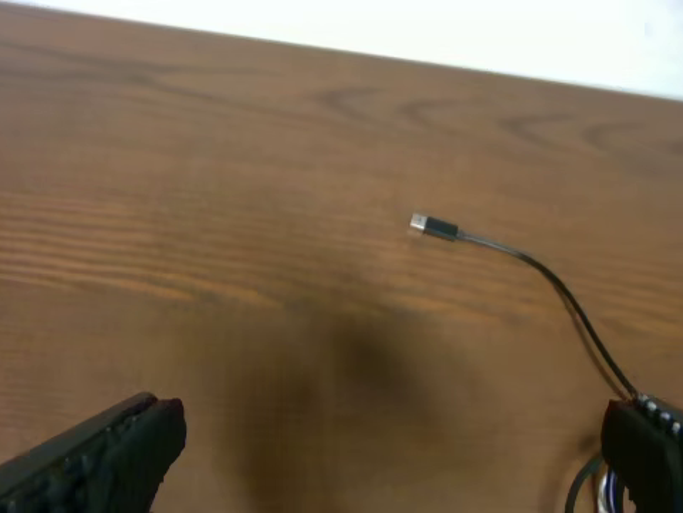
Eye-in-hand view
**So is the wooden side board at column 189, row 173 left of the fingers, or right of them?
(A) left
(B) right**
(A) left

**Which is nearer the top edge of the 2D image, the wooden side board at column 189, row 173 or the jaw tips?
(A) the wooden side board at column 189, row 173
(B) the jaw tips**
(A) the wooden side board at column 189, row 173

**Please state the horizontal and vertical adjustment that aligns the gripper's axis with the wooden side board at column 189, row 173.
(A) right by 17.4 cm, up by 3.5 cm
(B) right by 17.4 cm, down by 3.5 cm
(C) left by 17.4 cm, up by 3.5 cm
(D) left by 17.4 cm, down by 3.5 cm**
(D) left by 17.4 cm, down by 3.5 cm

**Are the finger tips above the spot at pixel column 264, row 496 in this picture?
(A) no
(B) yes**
(B) yes

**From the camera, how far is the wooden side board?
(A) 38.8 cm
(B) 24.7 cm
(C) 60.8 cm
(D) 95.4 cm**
(A) 38.8 cm

